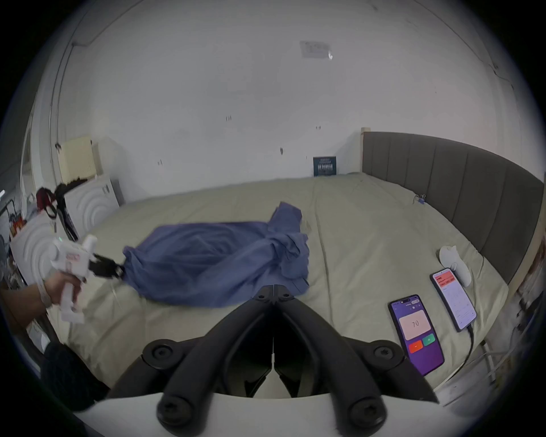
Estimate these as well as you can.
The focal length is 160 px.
Q1. which is nearer, pixel (276, 177) or pixel (175, 317)
A1. pixel (175, 317)

Q2. which is nearer, pixel (179, 253) or pixel (231, 286)
A2. pixel (231, 286)

Q3. which is nearer, pixel (284, 299) or pixel (282, 178)
A3. pixel (284, 299)

Q4. Less than 58 cm between the lens and pixel (152, 267)? Answer yes or no.
A4. Yes

